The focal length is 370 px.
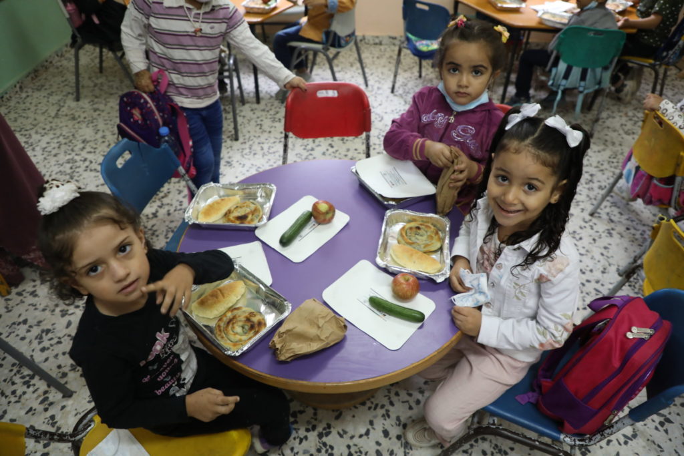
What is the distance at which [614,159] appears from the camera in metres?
3.04

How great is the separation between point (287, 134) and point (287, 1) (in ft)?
7.10

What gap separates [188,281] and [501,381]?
3.24 ft

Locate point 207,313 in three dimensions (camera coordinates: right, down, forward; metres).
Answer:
(-0.38, 0.24, 1.05)

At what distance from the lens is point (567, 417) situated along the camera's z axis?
3.36ft

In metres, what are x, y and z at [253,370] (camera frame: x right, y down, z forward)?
(-0.23, 0.36, 0.95)

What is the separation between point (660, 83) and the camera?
4.02 metres

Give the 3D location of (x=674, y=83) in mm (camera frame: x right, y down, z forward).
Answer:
(3633, -1574, 4047)

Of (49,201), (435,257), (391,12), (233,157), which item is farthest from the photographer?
(391,12)

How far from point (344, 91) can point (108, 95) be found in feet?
10.2

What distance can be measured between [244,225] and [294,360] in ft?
1.69

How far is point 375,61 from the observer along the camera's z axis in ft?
14.7

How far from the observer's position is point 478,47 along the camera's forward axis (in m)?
1.39

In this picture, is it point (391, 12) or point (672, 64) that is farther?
point (391, 12)

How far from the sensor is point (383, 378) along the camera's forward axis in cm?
93

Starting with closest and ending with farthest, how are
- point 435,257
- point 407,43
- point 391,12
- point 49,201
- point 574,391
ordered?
point 49,201, point 574,391, point 435,257, point 407,43, point 391,12

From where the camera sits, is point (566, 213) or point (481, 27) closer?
point (566, 213)

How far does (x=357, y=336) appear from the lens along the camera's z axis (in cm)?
101

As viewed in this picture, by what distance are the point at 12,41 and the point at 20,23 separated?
211 millimetres

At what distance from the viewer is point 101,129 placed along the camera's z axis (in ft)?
10.9

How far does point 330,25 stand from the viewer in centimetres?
325

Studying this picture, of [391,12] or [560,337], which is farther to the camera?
[391,12]

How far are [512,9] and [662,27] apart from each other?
121cm
